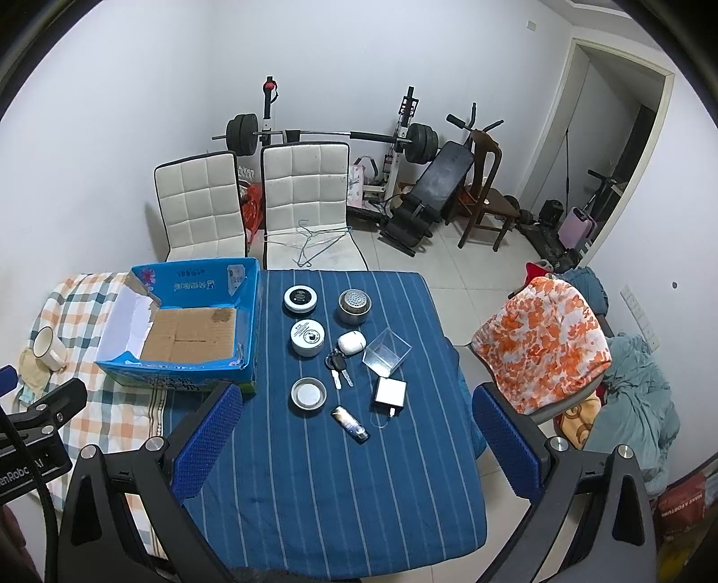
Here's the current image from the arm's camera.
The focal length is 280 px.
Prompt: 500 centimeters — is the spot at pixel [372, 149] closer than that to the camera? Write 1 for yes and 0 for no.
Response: 1

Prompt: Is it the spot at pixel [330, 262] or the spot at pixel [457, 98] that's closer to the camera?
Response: spot at pixel [330, 262]

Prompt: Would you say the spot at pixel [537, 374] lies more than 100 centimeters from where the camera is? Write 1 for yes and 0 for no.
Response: 0

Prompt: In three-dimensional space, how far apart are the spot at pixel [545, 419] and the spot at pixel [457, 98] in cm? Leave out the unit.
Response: 225.6

